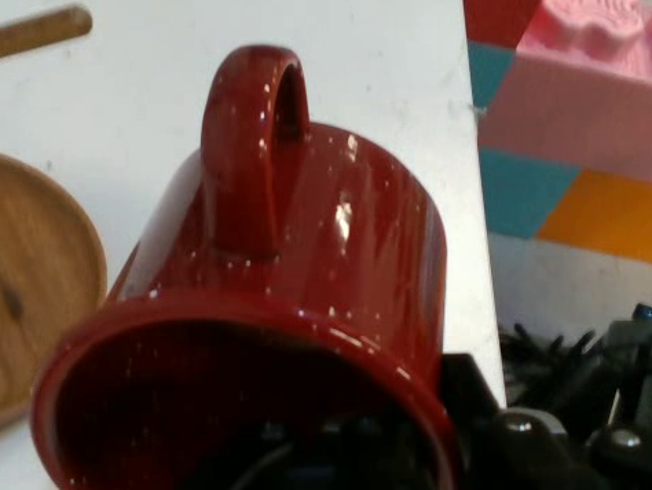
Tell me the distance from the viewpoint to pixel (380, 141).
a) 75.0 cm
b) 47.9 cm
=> b
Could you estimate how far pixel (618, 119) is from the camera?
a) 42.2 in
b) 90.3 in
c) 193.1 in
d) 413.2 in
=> a
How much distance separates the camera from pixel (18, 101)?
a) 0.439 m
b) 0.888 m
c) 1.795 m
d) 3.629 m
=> a
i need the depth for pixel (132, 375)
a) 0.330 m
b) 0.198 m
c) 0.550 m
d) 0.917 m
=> b
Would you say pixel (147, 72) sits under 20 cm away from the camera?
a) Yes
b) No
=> b
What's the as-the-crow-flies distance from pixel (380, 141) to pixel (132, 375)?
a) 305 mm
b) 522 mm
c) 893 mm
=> a
